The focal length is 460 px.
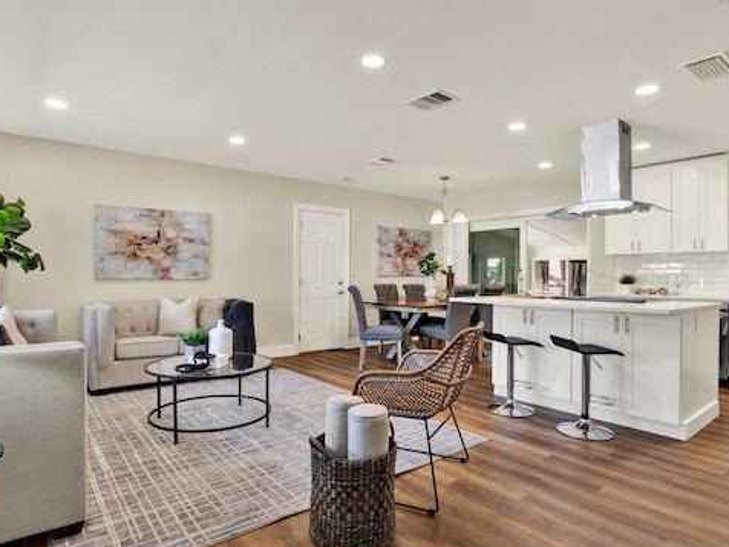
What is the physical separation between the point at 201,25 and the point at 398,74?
1.27m

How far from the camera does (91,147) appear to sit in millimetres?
5002

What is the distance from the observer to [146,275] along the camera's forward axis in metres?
5.28

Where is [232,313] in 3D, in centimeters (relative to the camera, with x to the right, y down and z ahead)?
(-141, 43, 497)

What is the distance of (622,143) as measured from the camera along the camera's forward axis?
3.99m

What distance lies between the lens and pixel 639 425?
329 centimetres

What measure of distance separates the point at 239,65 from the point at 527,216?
526cm

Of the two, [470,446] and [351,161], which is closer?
[470,446]

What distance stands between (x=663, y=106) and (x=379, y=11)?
2590mm

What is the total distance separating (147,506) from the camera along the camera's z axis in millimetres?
2245

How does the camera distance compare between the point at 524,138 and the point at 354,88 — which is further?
the point at 524,138

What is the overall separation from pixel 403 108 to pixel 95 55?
2173 mm

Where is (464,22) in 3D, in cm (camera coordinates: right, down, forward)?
(54, -136, 251)

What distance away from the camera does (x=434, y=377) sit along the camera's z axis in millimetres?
2335

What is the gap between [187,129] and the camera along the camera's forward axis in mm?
4407

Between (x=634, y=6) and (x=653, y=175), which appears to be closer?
(x=634, y=6)

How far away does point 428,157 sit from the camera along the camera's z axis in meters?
5.36

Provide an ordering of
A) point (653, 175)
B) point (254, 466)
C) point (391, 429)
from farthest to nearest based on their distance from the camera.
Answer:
point (653, 175) → point (254, 466) → point (391, 429)

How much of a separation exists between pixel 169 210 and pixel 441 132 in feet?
10.6

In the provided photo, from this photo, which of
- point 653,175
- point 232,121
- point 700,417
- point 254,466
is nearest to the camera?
point 254,466

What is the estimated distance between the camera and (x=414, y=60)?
296 cm

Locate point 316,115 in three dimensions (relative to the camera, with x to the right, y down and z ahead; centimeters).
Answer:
(-41, -136, 401)

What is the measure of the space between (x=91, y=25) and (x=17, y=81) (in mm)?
1210
